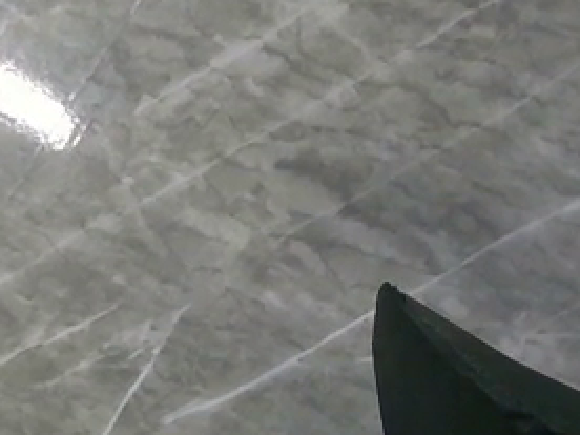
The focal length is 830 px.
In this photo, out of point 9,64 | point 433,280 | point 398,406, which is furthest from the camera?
point 433,280

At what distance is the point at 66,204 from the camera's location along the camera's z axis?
291 millimetres

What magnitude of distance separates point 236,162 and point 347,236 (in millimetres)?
47

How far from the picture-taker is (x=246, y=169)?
0.288m

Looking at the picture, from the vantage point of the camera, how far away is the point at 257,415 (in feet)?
1.028

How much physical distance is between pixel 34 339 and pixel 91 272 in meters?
0.036

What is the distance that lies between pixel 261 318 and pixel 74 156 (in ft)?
0.293

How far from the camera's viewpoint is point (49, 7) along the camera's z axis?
272mm

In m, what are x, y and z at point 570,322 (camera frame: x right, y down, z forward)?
(0.097, 0.037, 0.305)

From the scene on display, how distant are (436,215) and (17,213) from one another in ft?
0.486

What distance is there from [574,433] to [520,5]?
0.214 metres

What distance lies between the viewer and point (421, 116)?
28.5cm

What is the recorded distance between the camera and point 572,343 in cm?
30.6

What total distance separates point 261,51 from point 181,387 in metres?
0.128

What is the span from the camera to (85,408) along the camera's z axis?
1.024 ft

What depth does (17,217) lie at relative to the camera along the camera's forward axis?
0.292 m

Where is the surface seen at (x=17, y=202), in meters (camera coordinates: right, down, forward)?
(-0.099, -0.005, 0.290)

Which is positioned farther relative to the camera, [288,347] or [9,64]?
[288,347]

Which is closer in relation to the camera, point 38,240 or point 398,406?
point 398,406

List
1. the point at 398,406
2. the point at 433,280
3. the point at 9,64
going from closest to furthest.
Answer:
the point at 398,406, the point at 9,64, the point at 433,280

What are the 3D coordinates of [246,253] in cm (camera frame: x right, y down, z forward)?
(-1.6, 1.3, 29.6)

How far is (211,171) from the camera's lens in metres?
0.288
